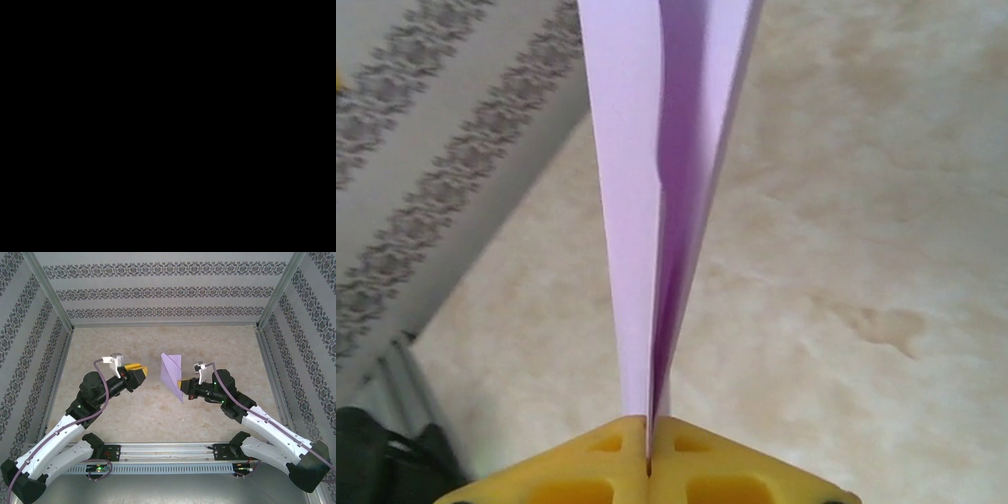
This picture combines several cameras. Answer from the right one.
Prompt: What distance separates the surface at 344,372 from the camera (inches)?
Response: 27.1in.

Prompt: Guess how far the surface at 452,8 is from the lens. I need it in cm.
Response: 64.7cm.

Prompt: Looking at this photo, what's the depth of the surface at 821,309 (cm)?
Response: 36.3cm.

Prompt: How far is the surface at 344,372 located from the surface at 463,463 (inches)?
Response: 12.1in.

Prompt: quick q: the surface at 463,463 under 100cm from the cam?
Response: Yep.

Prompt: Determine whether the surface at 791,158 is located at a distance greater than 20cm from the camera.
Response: Yep.

